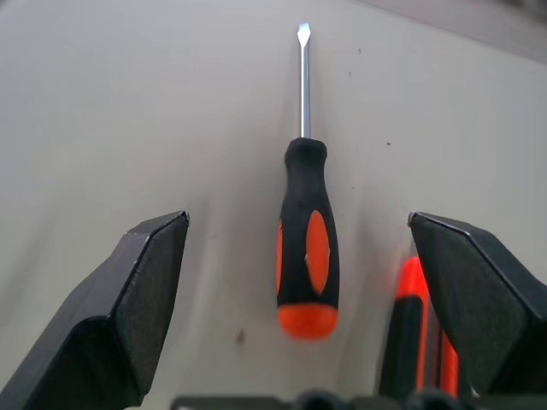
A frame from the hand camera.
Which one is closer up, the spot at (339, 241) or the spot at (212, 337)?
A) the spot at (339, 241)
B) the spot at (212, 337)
B)

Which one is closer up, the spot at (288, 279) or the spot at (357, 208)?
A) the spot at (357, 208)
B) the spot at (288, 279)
B)

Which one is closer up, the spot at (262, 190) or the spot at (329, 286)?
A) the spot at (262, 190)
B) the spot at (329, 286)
B)

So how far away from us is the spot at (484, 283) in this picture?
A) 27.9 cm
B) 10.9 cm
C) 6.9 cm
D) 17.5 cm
C)

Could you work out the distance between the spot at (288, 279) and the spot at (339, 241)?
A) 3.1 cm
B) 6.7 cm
A)

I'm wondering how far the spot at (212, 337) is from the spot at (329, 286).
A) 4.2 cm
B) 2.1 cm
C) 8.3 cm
A)

